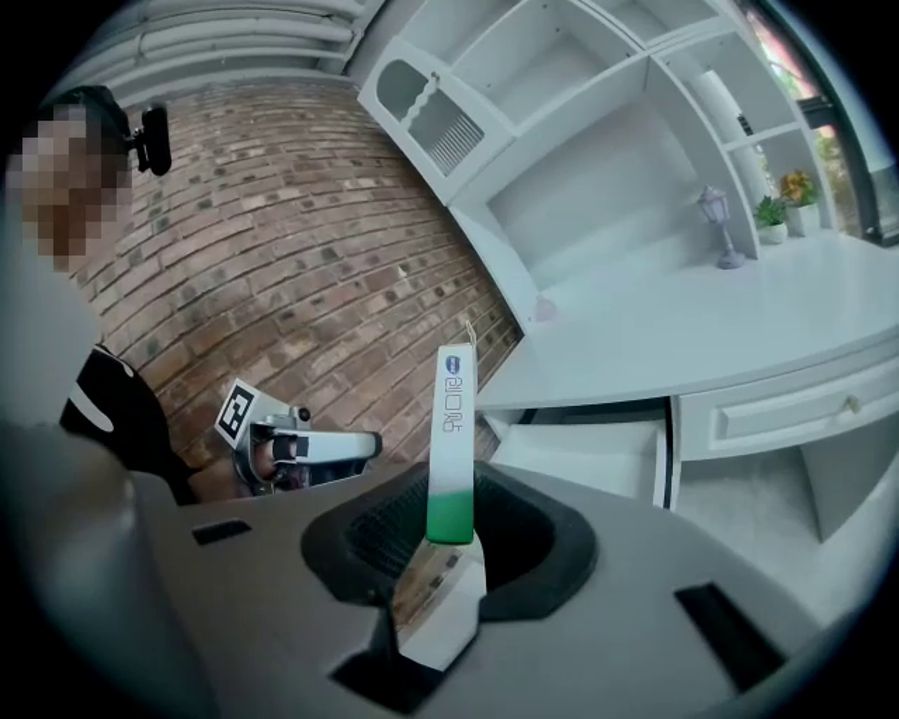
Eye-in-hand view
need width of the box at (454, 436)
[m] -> 0.022 m
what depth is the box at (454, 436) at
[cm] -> 10.6 cm
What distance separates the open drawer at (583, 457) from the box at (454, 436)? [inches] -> 17.9 in
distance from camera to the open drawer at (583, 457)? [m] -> 0.404 m
